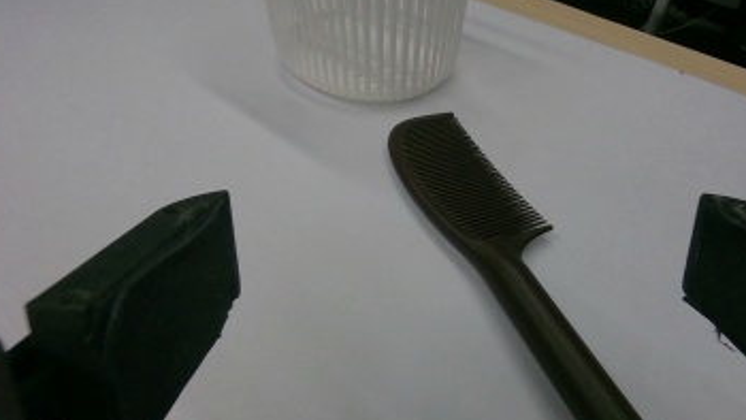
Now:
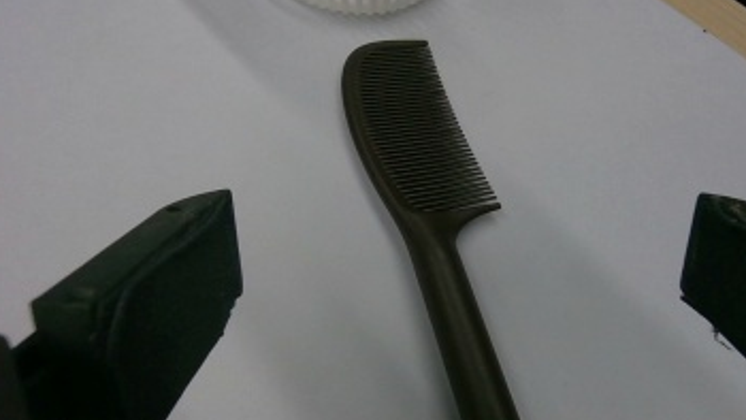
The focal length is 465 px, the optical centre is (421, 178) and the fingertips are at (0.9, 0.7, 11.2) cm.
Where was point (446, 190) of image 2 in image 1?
[502, 221]
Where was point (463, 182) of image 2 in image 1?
[514, 213]
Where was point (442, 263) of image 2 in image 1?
[515, 276]
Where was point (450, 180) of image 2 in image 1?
[503, 212]
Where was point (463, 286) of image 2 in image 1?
[540, 291]
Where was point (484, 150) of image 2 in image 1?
[525, 186]
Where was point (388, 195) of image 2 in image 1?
[452, 229]
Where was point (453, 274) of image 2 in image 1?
[527, 284]
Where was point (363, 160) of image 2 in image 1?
[421, 207]
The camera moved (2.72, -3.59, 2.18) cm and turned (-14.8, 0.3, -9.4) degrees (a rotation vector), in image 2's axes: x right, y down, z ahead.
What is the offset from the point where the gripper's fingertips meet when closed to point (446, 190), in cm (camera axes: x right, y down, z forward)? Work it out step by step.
In image 1: (502, 221)
Lens distortion: small
Without the rotation = (502, 221) rotated by (14.8, -0.3, 9.4) degrees = (502, 113)
Shift in y = 113 - 190 = -77 px
Pixels from centre = 113 - 178 = -65 px
Depth = (focal length * move down - pixels from centre * move ahead) / shift = (465 * (-3.59) - (-65) * 2.18) / (-77) = (-1669.35 - (-141.7)) / (-77) = -1527.65 / (-77) = 19.8 cm
Right of the camera = (x - centre x) * depth / focal length = (446 - 421) * 19.8 / 465 = 1.1 cm
Down from the camera = (y - centre y) * depth / focal length = (190 - 178) * 19.8 / 465 = 0.5 cm
From the fingertips = (right, down, depth) - fingertips = (1.1, 0.5, 19.8) - (0.9, 0.7, 11.2) = (0.2, -0.2, 8.6) cm
Would closing now pinch that exact spot? no
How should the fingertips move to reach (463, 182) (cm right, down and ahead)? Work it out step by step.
In image 1: (514, 213)
Lens distortion: small
Without the rotation = (514, 213) rotated by (14.8, -0.3, 9.4) degrees = (515, 107)
Shift in y = 107 - 182 = -75 px
Pixels from centre = 107 - 178 = -71 px
Depth = (focal length * move down - pixels from centre * move ahead) / shift = (465 * (-3.59) - (-71) * 2.18) / (-75) = (-1669.35 - (-154.78)) / (-75) = -1514.57 / (-75) = 20.2 cm
Right of the camera = (x - centre x) * depth / focal length = (463 - 421) * 20.2 / 465 = 1.8 cm
Down from the camera = (y - centre y) * depth / focal length = (182 - 178) * 20.2 / 465 = 0.2 cm
From the fingertips = (right, down, depth) - fingertips = (1.8, 0.2, 20.2) - (0.9, 0.7, 11.2) = (0.9, -0.5, 9.0) cm
Would closing now pinch that exact spot? no
